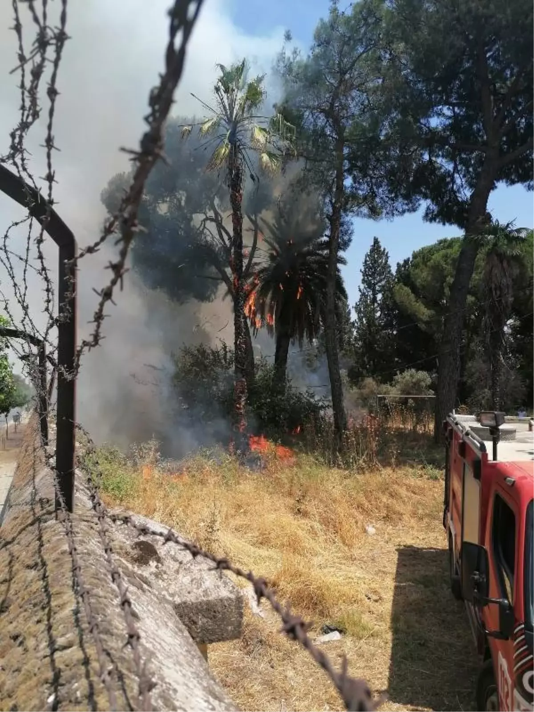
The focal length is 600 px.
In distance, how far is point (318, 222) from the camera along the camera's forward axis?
17.5 m

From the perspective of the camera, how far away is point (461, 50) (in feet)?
47.4

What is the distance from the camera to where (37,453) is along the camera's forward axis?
367cm

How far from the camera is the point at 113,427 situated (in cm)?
2053

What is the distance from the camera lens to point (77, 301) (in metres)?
2.05

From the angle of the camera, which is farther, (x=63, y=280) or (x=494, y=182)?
(x=494, y=182)

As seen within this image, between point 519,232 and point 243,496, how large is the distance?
31.2ft

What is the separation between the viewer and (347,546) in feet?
24.3

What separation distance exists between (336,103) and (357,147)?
1309 millimetres

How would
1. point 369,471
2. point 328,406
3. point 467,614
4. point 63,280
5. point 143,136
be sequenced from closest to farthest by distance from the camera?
point 143,136 → point 63,280 → point 467,614 → point 369,471 → point 328,406

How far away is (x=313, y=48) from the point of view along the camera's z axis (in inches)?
634

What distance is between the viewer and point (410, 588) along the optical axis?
20.1 feet

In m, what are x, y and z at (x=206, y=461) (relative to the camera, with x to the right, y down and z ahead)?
(-1.08, 1.89, 10.72)

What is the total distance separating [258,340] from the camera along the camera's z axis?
80.4 feet

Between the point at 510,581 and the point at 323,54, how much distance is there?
1591cm

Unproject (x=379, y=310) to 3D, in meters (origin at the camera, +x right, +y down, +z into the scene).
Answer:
(5.51, -2.23, 29.27)

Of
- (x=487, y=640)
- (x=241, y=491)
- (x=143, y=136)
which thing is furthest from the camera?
(x=241, y=491)

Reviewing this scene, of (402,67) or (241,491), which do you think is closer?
(241,491)

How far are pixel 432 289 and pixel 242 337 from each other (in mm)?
11484

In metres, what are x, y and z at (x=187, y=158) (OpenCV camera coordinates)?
(-2.75, -6.83, 20.72)

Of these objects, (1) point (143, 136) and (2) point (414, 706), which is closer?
(1) point (143, 136)

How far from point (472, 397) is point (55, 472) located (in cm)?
1958

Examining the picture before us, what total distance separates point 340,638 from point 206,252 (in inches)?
676
